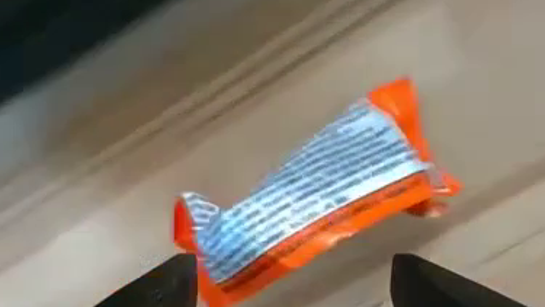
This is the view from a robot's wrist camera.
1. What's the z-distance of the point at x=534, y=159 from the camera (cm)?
Roughly 14.0 centimetres.
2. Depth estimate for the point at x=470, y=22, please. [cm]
12.8 centimetres or so.
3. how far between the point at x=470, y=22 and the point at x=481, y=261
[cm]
approx 7.2 centimetres
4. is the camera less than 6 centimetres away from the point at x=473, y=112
nope
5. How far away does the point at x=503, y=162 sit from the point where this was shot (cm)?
Roughly 13.9 centimetres.
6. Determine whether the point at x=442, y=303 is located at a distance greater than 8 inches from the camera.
nope
